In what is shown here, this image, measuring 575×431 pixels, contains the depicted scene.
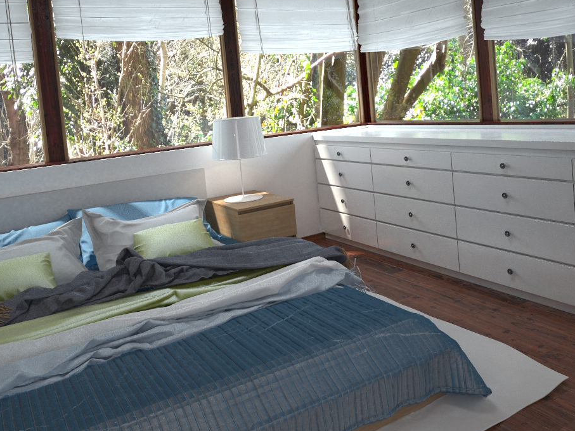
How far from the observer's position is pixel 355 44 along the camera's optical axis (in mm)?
4826

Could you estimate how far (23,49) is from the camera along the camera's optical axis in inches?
139

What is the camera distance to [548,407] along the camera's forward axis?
2.15m

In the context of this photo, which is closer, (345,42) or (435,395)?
(435,395)

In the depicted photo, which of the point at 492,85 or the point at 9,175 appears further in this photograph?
the point at 492,85

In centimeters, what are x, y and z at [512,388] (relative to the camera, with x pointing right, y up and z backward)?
(87, -66, -227)

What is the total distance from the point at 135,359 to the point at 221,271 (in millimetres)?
691

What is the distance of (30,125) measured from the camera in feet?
12.0

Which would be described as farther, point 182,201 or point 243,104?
point 243,104

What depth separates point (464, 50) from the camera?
3.90 metres

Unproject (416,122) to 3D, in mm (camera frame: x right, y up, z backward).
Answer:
(1056, 757, -4439)

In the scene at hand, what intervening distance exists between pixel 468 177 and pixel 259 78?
1989mm

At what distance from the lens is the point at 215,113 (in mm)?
4300

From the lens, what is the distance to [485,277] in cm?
329

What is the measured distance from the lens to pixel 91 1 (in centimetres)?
369

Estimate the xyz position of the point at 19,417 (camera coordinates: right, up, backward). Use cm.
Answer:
(-83, -61, -185)

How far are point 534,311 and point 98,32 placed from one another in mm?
3224

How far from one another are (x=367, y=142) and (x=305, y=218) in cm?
97

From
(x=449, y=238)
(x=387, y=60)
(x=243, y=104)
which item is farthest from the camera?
(x=387, y=60)

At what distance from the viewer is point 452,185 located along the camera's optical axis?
3359mm

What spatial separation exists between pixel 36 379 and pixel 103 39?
251cm

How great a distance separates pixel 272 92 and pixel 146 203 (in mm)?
1439

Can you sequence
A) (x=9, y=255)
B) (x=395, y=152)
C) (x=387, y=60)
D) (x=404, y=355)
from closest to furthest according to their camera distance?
(x=404, y=355), (x=9, y=255), (x=395, y=152), (x=387, y=60)
